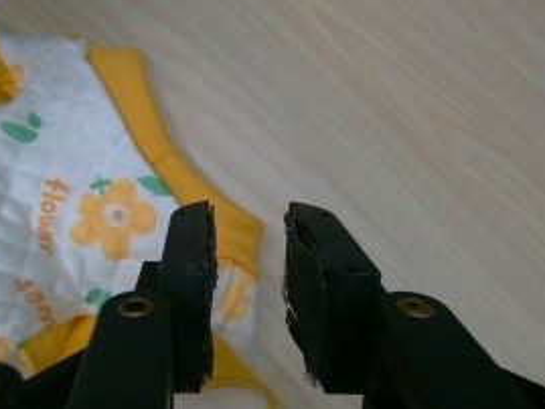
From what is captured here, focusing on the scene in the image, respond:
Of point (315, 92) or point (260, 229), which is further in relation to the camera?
point (315, 92)

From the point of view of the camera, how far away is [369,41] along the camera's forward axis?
0.712ft

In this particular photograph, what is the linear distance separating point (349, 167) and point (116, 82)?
10.3 centimetres

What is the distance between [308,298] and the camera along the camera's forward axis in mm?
84

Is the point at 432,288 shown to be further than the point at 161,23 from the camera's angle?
No

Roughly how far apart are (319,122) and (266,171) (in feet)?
0.11

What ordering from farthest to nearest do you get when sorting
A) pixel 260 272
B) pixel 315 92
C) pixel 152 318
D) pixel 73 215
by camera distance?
pixel 315 92
pixel 260 272
pixel 73 215
pixel 152 318

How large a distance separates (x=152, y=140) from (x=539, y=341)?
0.545 ft

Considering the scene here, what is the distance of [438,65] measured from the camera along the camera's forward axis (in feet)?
0.72

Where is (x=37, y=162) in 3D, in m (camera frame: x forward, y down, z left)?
(0.151, -0.015, 0.086)

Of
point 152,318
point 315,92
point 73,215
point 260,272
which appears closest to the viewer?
point 152,318

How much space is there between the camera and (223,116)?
0.634 ft

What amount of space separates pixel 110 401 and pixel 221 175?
0.459ft

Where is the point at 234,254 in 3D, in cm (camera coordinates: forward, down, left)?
(15.8, 1.8, 1.4)

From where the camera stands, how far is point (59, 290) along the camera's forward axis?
136 millimetres

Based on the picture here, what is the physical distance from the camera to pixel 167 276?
2.79 inches

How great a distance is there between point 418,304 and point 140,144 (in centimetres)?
12.2

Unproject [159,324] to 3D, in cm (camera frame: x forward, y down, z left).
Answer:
(6.3, 1.8, 1.7)

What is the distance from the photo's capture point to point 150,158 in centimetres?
16.1

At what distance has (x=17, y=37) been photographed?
168 millimetres

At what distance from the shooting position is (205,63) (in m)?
0.20

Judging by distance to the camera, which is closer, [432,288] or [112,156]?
[112,156]

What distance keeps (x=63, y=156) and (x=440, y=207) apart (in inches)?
5.99
